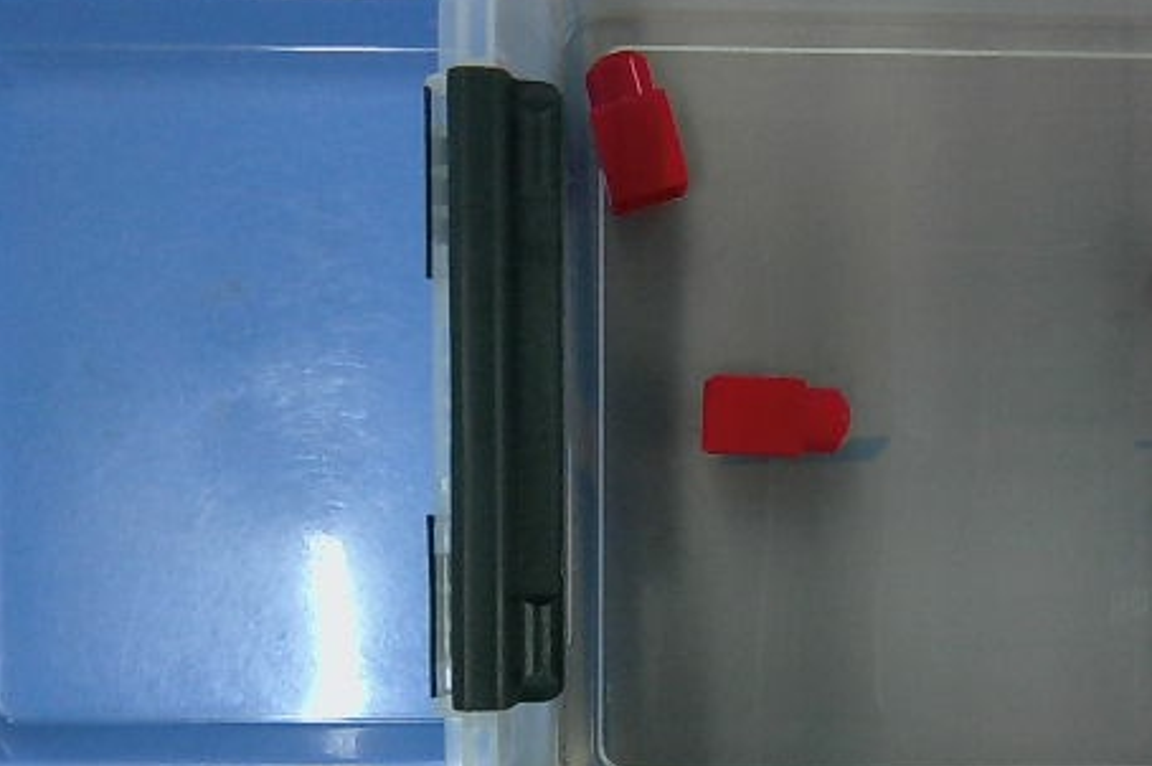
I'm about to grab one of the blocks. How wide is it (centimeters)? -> 3
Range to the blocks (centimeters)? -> 46
